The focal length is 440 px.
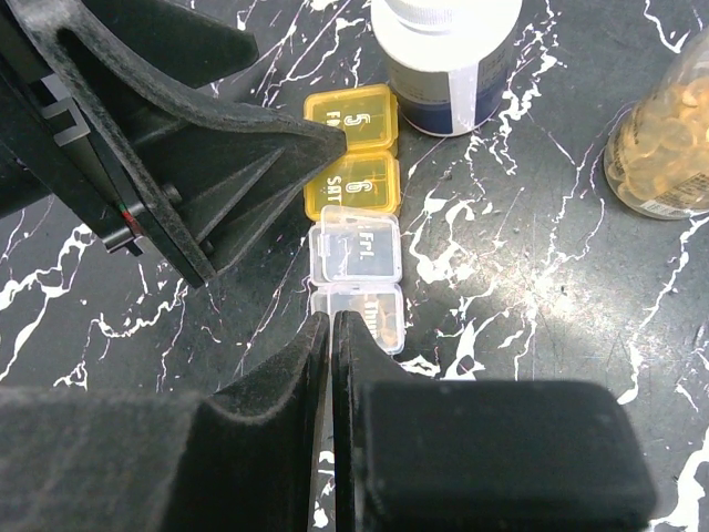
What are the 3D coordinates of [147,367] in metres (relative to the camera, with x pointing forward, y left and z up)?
(0.232, 0.111, -0.052)

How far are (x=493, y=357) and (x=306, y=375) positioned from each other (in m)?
0.119

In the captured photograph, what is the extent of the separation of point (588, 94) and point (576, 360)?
116 mm

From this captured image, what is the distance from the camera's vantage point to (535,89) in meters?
0.195

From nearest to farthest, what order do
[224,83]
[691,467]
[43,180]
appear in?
[43,180], [691,467], [224,83]

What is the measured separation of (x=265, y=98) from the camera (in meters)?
0.228

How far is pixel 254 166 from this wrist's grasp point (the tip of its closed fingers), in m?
0.060

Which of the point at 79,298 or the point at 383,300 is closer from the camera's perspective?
the point at 383,300

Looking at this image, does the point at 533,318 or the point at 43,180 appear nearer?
the point at 43,180

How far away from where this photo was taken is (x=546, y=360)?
0.608 feet

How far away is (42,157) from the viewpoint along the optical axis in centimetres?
12.0

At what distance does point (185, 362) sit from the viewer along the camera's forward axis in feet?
0.743

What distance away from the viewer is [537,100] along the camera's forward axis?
0.195 meters

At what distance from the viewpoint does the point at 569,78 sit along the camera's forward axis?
192 mm

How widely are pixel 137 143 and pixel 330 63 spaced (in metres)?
0.134

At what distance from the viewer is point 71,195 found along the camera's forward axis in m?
0.133

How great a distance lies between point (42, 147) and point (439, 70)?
12.1 cm

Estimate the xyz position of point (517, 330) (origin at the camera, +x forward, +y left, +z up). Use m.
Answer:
(0.189, -0.071, -0.026)

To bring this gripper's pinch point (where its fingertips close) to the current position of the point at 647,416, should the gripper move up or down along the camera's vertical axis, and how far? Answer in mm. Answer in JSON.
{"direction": "down", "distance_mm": 42}

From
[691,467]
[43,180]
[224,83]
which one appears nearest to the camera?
[43,180]

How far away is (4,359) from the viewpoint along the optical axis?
0.839 feet

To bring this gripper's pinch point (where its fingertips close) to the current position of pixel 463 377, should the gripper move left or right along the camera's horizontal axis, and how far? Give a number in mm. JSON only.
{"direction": "right", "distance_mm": 56}

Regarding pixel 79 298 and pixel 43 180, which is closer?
pixel 43 180

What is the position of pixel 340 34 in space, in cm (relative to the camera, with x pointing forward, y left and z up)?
(22.0, 0.7, 12.0)

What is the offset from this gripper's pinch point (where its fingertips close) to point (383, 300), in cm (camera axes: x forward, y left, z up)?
(4.0, -2.0, 0.3)

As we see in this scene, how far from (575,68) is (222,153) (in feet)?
0.522

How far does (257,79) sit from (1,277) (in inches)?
7.75
